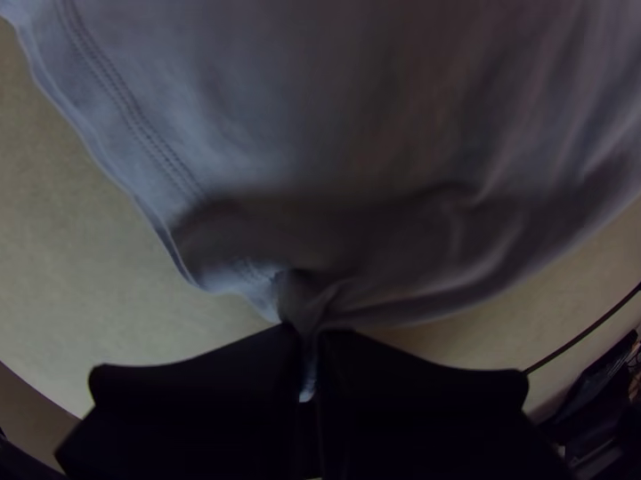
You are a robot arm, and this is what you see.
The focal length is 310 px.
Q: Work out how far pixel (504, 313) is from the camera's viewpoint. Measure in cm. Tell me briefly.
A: Somewhere near 14.7 cm.
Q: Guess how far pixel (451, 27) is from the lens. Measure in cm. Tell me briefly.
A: Pixel (451, 27) sits about 6.9 cm away.
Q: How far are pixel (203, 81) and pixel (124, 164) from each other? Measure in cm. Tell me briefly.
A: Estimated: 3.7 cm.
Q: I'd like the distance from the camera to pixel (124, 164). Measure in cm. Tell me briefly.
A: Roughly 8.1 cm from the viewpoint.
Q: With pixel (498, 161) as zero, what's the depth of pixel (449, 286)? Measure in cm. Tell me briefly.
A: Just about 2.6 cm.
